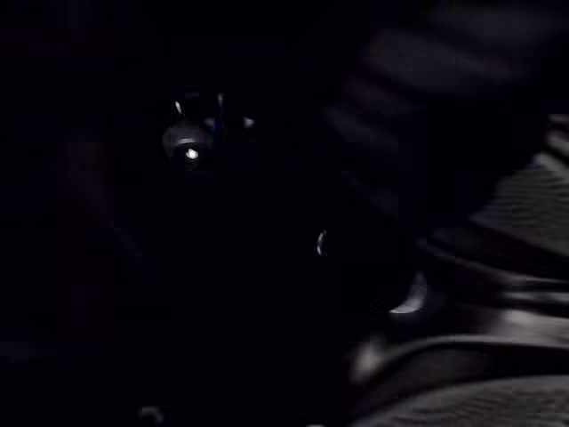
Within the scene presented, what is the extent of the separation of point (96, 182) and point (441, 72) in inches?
3.98

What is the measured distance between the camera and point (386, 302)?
0.088 metres

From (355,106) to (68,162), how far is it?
8.0 centimetres

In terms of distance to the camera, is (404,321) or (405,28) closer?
(405,28)

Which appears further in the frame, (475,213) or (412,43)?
(475,213)

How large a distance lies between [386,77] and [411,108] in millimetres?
10

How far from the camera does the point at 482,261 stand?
15.2 cm

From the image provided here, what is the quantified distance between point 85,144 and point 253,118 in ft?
0.177

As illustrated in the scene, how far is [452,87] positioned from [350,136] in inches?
1.19

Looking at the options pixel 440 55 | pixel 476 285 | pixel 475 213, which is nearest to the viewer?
pixel 440 55

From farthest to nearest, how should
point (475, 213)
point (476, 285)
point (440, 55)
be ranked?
point (476, 285)
point (475, 213)
point (440, 55)

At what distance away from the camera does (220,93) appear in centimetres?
9.9

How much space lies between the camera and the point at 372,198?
88mm

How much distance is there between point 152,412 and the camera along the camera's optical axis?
85 millimetres

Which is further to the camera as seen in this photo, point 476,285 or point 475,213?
point 476,285

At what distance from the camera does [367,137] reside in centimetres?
8.3

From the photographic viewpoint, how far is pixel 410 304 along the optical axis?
99 mm

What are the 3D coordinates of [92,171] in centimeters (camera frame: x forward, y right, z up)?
(8.1, -5.9, 1.5)

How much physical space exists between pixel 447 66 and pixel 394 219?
0.142ft

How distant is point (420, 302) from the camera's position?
0.105 meters

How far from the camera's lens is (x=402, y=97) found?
7.0cm

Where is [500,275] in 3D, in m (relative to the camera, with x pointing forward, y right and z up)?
(0.147, 0.115, -0.030)

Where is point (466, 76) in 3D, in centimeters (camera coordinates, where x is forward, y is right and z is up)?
(6.1, 3.9, 3.3)
